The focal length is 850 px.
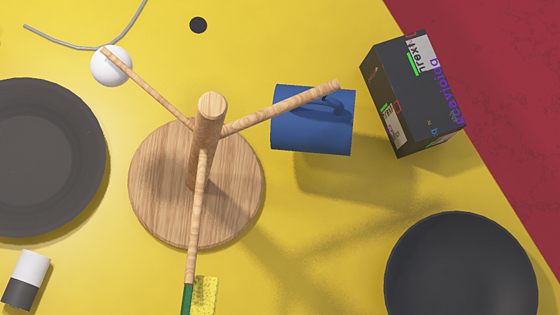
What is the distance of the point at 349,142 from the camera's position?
90.9 centimetres

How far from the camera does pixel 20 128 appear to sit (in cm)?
98.7

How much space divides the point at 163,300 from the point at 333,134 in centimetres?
27.2

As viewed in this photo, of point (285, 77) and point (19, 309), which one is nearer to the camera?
point (19, 309)

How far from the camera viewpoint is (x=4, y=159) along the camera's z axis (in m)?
0.976

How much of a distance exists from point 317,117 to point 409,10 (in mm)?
1079

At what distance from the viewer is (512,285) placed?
1011mm

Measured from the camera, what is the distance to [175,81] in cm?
103.2

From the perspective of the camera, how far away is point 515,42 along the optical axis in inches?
76.07

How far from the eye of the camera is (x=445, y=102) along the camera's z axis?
0.993 meters

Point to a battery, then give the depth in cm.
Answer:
(25, 280), 91.9 cm

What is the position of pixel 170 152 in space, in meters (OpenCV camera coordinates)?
(-0.127, -0.005, 0.995)

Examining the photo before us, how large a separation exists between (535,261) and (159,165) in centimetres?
47.0

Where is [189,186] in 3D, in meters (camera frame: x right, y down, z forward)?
(-0.103, 0.033, 0.974)

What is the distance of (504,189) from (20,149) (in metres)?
1.166

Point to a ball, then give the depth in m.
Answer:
(109,69), 0.788 m

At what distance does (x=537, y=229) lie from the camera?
6.006 ft

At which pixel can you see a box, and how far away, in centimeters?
[411,93], 98.9 centimeters

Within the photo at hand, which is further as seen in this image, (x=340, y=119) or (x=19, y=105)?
(x=19, y=105)

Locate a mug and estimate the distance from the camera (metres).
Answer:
(314, 122), 0.904 metres

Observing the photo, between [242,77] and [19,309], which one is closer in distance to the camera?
[19,309]
